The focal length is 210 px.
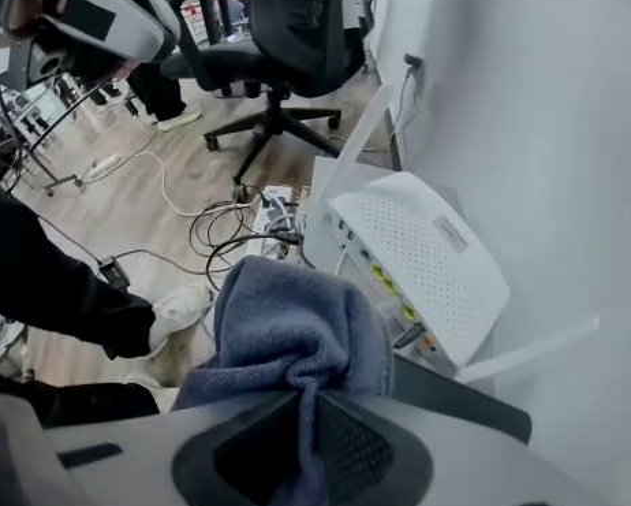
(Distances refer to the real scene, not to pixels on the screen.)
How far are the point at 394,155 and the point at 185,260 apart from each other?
0.914m

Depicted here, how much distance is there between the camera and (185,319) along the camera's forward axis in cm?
48.0

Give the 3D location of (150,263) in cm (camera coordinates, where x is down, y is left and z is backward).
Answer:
(1.8, 57.2, -60.3)

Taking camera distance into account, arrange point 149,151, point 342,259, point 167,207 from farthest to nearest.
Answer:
point 149,151 > point 167,207 > point 342,259

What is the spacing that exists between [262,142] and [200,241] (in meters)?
0.414

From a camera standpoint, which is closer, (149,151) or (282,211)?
(282,211)

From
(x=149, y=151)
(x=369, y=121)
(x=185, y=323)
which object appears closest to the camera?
(x=369, y=121)

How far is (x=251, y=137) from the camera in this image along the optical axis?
3.111 feet

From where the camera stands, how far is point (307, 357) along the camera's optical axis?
9.6 centimetres

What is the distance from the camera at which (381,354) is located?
0.106 meters

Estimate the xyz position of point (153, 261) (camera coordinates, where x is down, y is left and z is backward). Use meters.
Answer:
(0.014, 0.562, -0.606)

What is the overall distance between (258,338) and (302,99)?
4.876ft

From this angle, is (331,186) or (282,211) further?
(282,211)

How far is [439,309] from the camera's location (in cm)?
14.7

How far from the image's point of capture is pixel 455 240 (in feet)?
0.592

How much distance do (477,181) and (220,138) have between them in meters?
1.084

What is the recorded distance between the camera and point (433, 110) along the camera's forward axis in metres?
0.477

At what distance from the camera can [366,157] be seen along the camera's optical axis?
0.865 m

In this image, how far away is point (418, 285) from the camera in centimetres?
15.6

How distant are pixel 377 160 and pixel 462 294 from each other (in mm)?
841

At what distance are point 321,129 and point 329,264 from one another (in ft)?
3.283

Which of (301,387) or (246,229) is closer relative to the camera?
(301,387)

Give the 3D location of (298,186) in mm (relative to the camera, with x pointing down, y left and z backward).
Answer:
(-249, 62, -765)
